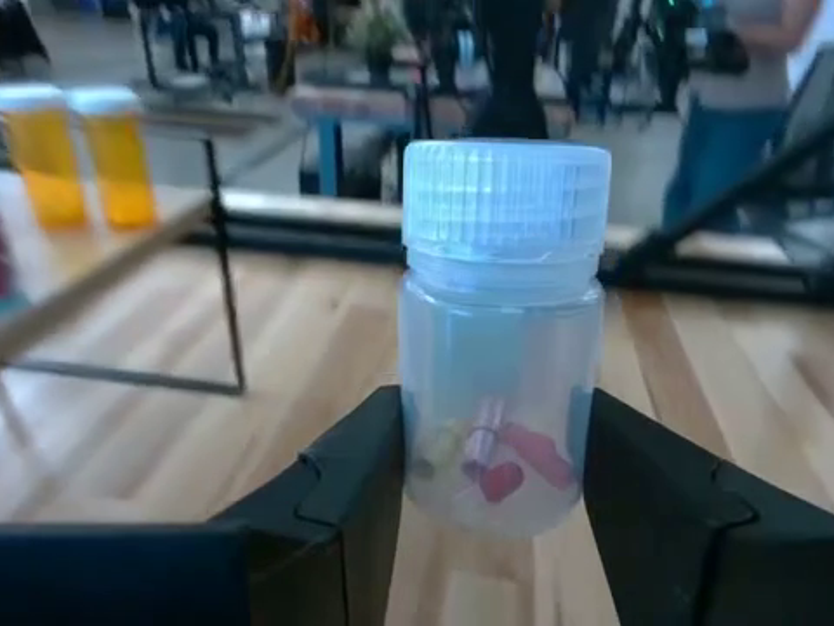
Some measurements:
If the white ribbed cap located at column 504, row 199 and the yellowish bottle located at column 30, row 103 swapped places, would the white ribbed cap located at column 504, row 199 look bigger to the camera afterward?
No

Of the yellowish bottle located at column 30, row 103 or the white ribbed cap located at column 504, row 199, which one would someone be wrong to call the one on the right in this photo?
The yellowish bottle

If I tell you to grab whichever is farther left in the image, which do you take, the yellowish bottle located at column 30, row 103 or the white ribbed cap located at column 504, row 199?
The yellowish bottle

